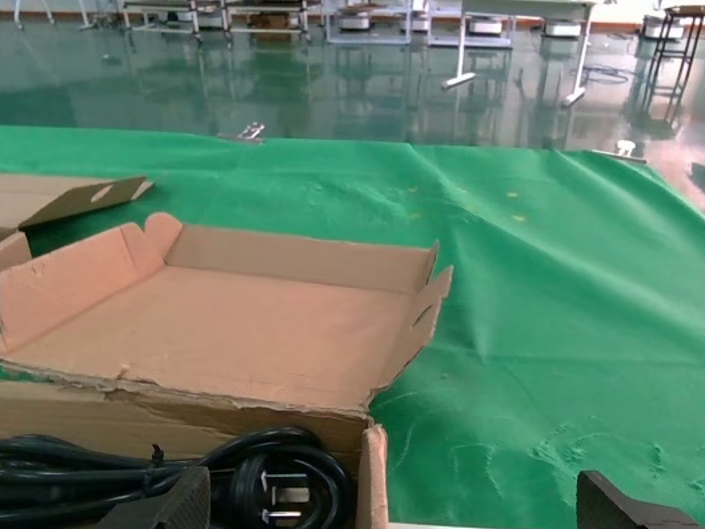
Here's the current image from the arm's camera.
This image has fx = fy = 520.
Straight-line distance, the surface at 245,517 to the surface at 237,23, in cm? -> 501.3 centimeters.
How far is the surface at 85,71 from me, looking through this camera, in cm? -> 395.5 centimeters.
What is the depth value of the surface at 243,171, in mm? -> 640 millimeters.
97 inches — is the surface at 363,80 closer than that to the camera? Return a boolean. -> False
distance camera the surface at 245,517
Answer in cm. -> 23.6 centimeters.
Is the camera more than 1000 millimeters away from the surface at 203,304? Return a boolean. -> False
